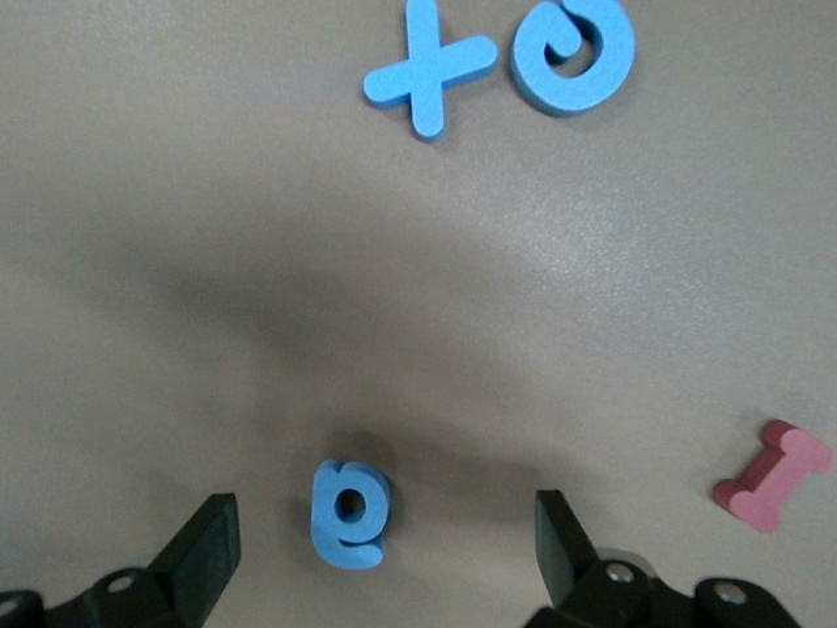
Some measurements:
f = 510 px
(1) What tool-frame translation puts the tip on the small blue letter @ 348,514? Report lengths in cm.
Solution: 1.2 centimeters to the left, 0.3 centimeters down, 0.4 centimeters back.
